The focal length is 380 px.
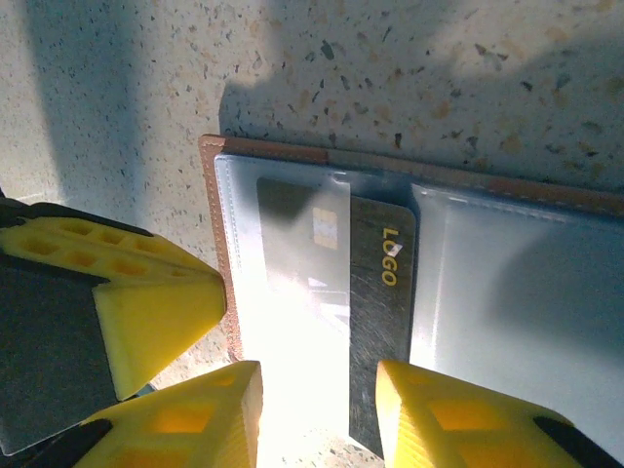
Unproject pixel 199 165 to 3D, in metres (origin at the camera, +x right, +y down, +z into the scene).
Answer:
(-0.046, -0.029, 0.154)

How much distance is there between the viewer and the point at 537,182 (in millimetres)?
74

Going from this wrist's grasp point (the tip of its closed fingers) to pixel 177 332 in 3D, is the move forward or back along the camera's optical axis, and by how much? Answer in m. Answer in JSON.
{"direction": "forward", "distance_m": 0.019}

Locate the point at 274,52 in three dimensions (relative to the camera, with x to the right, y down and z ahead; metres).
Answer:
(-0.011, -0.053, 0.108)

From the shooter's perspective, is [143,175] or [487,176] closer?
[487,176]

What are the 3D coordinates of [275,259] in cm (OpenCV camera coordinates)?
(-1.3, 0.7, 12.8)

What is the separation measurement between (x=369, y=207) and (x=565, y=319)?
0.048m

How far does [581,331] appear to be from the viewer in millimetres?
73

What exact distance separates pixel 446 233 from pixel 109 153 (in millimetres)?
195

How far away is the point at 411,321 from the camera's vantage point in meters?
0.099

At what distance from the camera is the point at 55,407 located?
10.0cm

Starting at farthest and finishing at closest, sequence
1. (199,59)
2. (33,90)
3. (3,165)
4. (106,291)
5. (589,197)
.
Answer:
(3,165), (33,90), (199,59), (106,291), (589,197)

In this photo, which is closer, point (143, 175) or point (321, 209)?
point (321, 209)

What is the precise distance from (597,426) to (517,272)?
0.034 meters

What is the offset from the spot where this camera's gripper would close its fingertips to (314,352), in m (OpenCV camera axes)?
(-0.001, 0.005, 0.040)

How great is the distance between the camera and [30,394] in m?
0.098

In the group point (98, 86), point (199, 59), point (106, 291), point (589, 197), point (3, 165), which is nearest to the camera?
point (589, 197)

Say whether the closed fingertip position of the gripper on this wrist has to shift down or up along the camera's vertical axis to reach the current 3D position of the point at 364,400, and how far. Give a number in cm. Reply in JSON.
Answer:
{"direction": "down", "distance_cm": 1.8}

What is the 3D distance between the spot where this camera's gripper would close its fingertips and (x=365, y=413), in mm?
43

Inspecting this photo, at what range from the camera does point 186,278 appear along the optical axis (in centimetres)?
11.5

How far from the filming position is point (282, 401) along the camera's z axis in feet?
0.548

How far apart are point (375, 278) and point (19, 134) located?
0.369 meters

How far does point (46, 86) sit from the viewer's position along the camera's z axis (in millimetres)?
241

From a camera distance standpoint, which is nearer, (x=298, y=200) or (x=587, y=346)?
(x=587, y=346)

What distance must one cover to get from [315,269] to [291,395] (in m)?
0.071

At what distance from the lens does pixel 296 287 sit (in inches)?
4.91

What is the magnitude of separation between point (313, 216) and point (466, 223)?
0.044 meters
